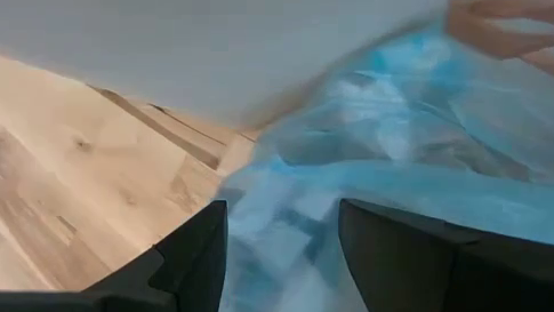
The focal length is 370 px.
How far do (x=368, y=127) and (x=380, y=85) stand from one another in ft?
0.079

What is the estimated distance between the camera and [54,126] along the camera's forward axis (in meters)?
0.352

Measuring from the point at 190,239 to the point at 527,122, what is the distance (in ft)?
0.597

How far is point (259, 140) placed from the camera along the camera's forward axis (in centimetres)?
23.6

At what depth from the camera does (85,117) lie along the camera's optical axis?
339 mm

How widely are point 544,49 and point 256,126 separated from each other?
0.545ft

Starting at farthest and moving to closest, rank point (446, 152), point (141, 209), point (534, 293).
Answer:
point (141, 209)
point (446, 152)
point (534, 293)

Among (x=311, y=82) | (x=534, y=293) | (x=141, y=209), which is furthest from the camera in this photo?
(x=141, y=209)

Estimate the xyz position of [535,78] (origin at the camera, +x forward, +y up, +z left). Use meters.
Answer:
(0.196, 0.039, -0.130)

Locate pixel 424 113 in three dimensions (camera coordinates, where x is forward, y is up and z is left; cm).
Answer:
(20.1, 2.2, -7.7)

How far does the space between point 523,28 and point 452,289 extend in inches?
7.83

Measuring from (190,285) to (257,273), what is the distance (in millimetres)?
145

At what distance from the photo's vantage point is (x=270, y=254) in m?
0.205

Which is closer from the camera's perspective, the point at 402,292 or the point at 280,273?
the point at 402,292

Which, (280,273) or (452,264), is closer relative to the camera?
(452,264)

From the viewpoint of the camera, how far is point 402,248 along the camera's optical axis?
0.249 feet

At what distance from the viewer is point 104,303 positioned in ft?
0.133

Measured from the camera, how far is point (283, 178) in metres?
0.200

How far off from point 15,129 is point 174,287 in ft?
1.347

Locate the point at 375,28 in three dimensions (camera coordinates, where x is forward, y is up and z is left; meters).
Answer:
(0.195, 0.066, -0.050)

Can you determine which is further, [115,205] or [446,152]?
[115,205]

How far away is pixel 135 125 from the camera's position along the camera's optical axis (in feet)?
1.036

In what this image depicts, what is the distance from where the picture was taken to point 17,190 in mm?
359
